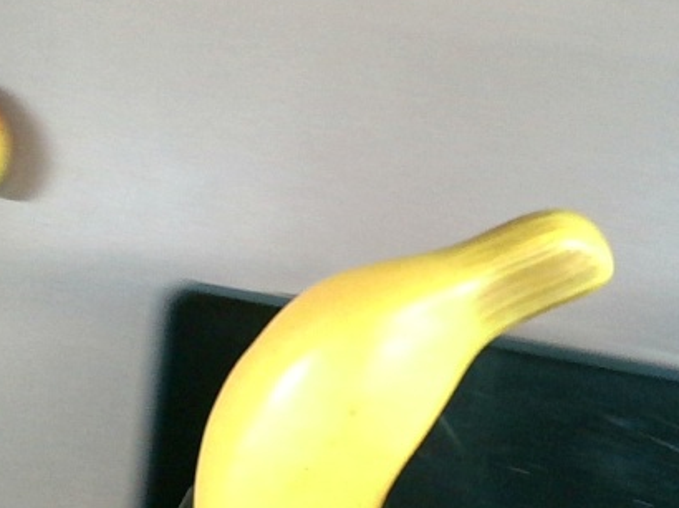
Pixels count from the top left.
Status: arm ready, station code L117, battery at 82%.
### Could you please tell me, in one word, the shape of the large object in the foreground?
Curved

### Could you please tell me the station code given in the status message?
Station code L117

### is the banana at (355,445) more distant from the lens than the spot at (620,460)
No

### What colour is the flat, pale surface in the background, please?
Light grey

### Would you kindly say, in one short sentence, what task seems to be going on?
The gripper seems to be picking up or moving a toy banana.

